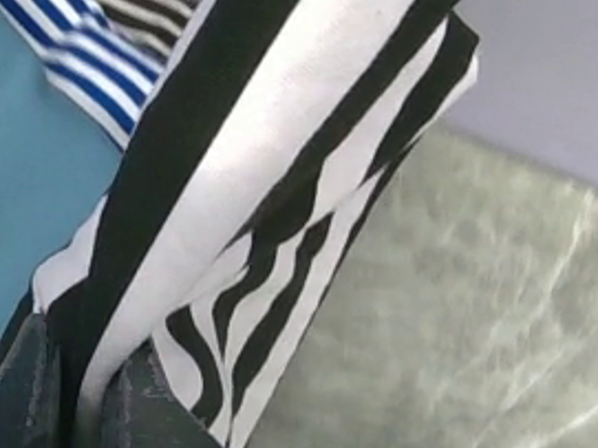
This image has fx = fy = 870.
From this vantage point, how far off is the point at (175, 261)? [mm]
From the viewpoint of this photo, the point at (175, 261) is 115 mm away.
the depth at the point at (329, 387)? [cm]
The point at (329, 387) appears at a camera distance of 35.6 cm.
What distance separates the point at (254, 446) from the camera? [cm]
The distance from the camera to the point at (254, 446) is 34.6 cm.
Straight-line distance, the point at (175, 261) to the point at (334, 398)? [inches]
The distance of the point at (175, 261) from the point at (334, 398) is about 9.9 in.
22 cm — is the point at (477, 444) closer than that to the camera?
No
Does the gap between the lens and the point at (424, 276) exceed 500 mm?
No
